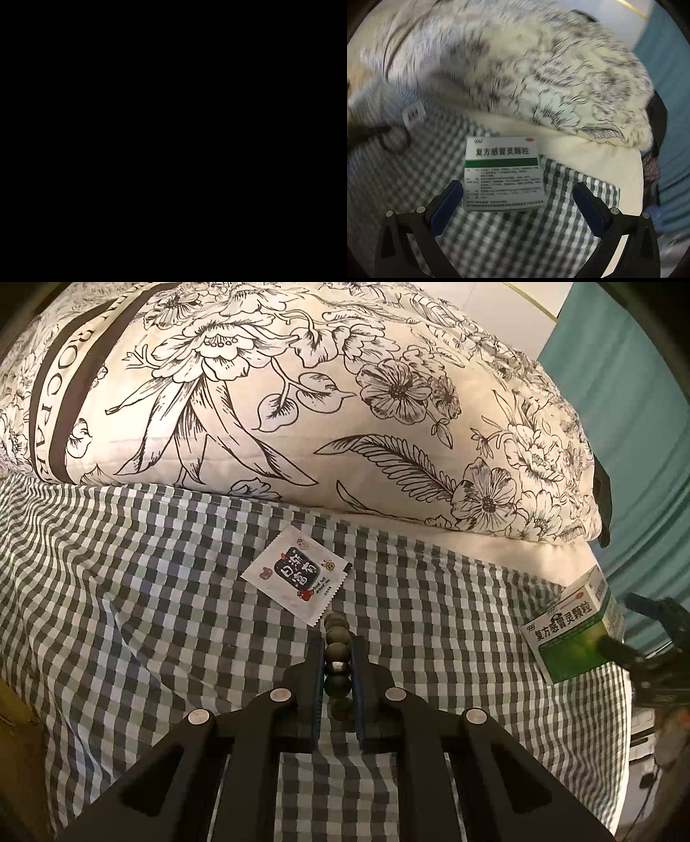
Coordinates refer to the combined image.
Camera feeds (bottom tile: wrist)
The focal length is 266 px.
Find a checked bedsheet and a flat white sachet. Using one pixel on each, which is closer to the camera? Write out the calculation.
Checked bedsheet: pixel (173, 626), depth ≈ 15.6 cm
Flat white sachet: pixel (297, 578), depth ≈ 19.8 cm
Depths: 15.6 < 19.8
Closer to the camera: checked bedsheet
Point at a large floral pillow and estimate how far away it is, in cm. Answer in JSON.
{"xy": [324, 389], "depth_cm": 17.4}
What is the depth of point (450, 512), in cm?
24.7
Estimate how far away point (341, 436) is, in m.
0.189
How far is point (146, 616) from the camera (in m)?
0.152
